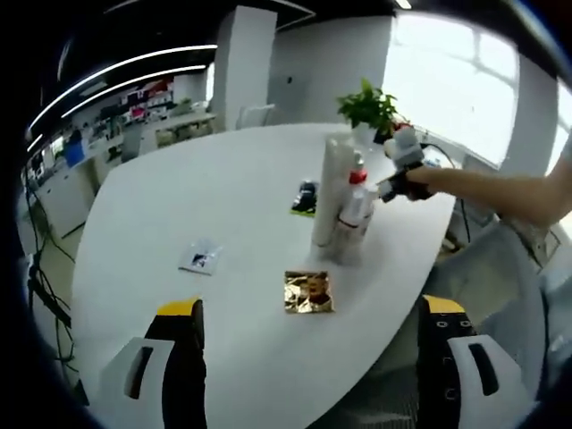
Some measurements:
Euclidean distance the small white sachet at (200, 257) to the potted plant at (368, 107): 1013 millimeters
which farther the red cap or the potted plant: the potted plant
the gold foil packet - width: 61 millimeters
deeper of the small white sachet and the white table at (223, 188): the white table
